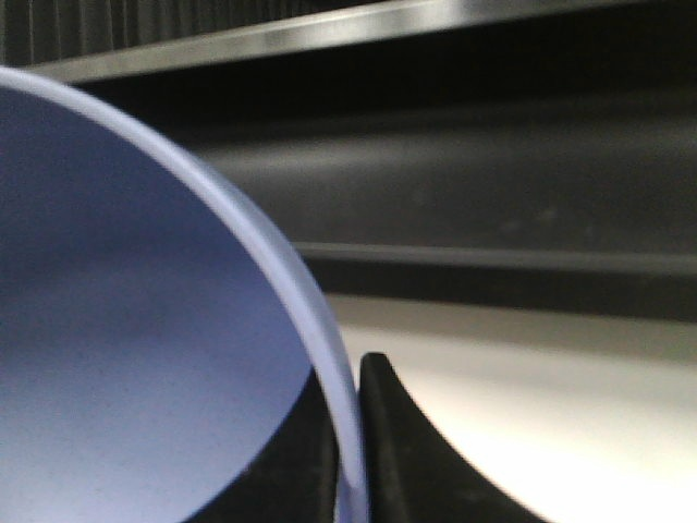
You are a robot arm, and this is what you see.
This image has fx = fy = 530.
Query: What is the distance between the camera and the surface at column 579, row 377? In cm, please. Use a full sentence.
Result: The depth of the surface at column 579, row 377 is 29.3 cm.
Query: quick q: the surface at column 199, row 303 farther from cam than the surface at column 541, row 421? Answer yes or no.
Result: No.
Query: what is distance of the surface at column 603, row 126 to the camera
In cm, please. Use a full sentence.
Result: The depth of the surface at column 603, row 126 is 27.3 cm.
Query: i need the depth for the surface at column 562, row 454
In cm, please. Use a full sentence.
Result: In camera coordinates, the surface at column 562, row 454 has a depth of 29.4 cm.
Query: Camera-to-surface at column 29, row 337 range? In cm, please. Use a full sentence.
Result: The depth of the surface at column 29, row 337 is 14.9 cm.
Query: How far is the surface at column 97, row 416 from me, looking through this camera? In cm, please. Use a full sentence.
Result: The scene depth at the surface at column 97, row 416 is 15.2 cm.
